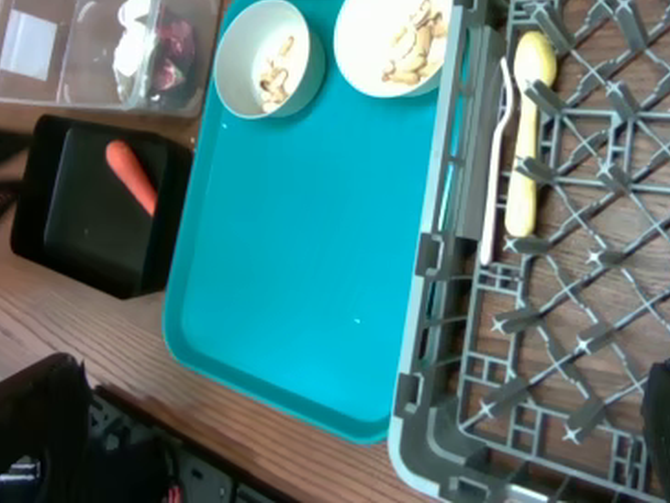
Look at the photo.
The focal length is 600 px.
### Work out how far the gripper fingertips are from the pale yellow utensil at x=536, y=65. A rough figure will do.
39cm, roughly.

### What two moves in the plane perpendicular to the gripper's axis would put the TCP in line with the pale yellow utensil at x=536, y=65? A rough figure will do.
Shift 12cm to the right and 4cm down.

